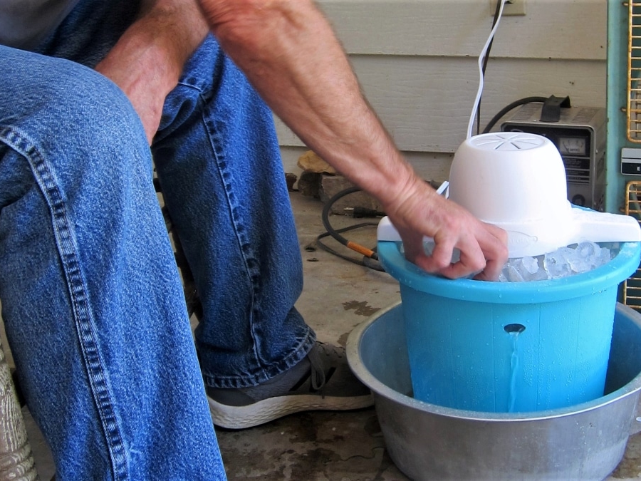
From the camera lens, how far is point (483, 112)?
79.1 inches

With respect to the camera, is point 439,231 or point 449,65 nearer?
point 439,231

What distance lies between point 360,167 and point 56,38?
1.55 ft

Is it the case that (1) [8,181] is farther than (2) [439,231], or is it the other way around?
(2) [439,231]

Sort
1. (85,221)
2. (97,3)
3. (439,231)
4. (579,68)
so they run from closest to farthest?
(85,221)
(439,231)
(97,3)
(579,68)

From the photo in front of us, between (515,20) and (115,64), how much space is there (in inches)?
49.5

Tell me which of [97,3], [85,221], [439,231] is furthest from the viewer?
[97,3]

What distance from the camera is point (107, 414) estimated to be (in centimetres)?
72

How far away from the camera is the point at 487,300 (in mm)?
887

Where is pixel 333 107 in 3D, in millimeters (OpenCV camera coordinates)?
(14, -136, 825)

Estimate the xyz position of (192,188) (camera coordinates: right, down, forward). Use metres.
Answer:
(-0.17, -0.07, 1.10)

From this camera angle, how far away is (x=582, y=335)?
94cm

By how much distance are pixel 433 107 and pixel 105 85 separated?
1432 mm

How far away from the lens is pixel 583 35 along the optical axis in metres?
1.85

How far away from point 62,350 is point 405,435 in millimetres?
476

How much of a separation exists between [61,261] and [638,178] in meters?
0.91

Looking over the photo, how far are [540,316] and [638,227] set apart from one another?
0.63 ft

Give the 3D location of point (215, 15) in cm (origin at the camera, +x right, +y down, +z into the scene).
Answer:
(-10, -22, 79)

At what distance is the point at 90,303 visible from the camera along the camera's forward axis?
71 cm

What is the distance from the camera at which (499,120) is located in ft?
6.44

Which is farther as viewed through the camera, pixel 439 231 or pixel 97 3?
pixel 97 3

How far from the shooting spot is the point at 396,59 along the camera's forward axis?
2073mm

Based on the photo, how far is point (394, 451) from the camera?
107cm
